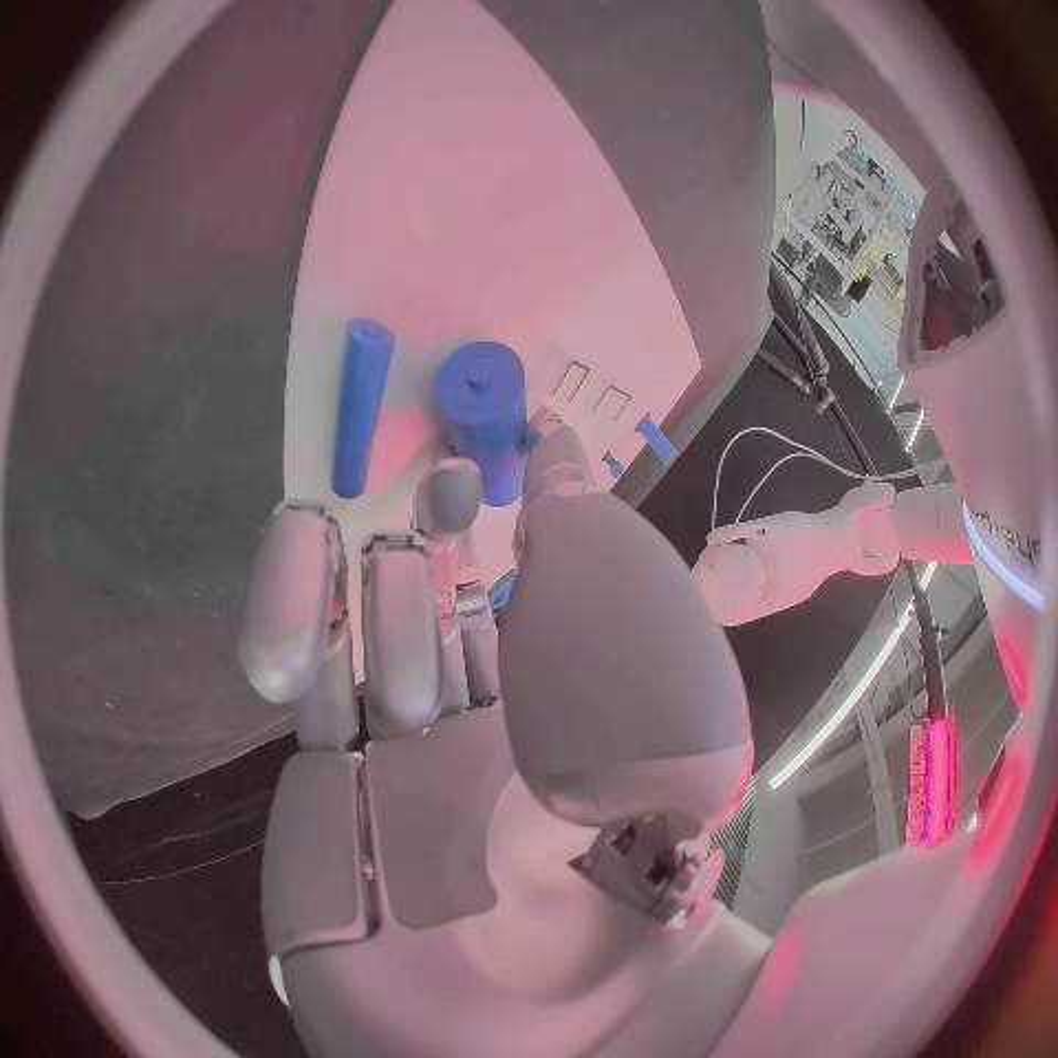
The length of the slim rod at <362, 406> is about 0.049m.
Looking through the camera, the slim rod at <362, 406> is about 0.078m away.
